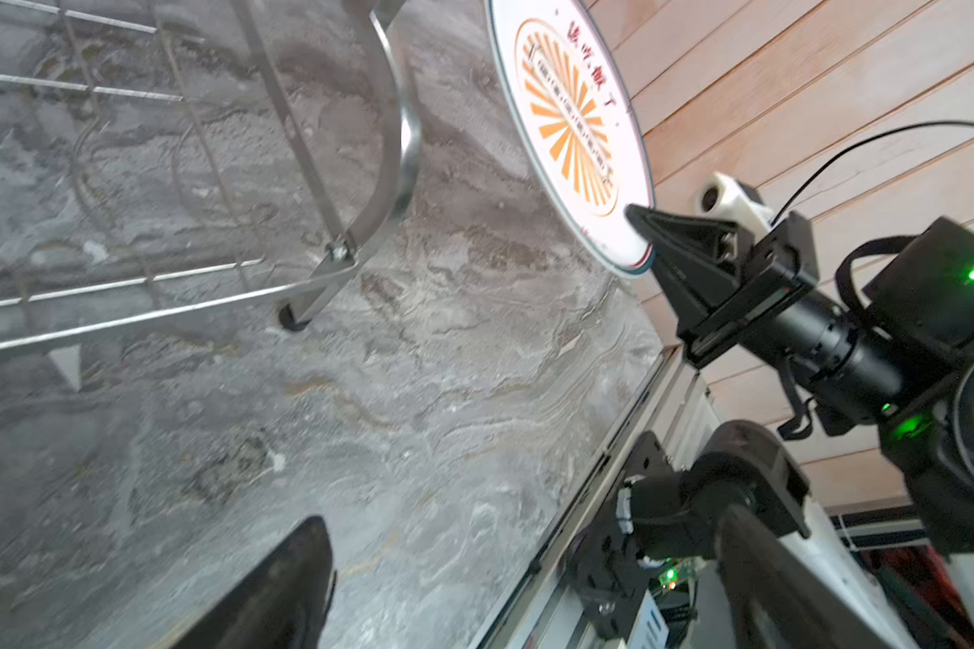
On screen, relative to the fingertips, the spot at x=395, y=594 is lower.
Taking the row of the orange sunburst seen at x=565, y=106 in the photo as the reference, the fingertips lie below it.
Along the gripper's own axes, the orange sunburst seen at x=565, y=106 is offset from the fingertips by 2.7 cm to the right, 5.8 cm up and 21.2 cm forward.
